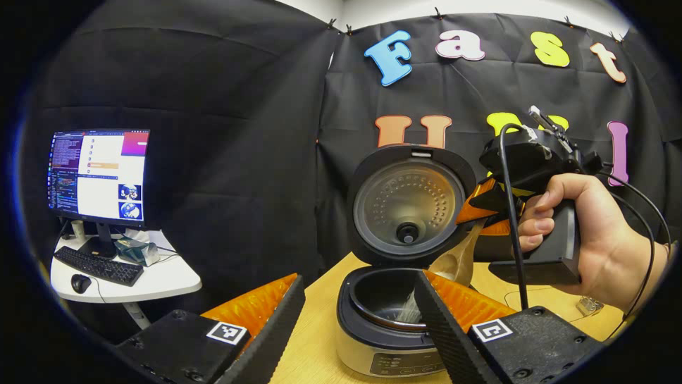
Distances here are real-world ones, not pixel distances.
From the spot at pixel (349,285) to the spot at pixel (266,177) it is 67 centimeters.
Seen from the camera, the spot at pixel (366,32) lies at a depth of 92 centimeters.
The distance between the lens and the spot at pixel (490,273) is 57 centimeters.
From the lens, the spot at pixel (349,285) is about 31 centimeters away.
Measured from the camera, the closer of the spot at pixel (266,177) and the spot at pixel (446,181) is the spot at pixel (446,181).
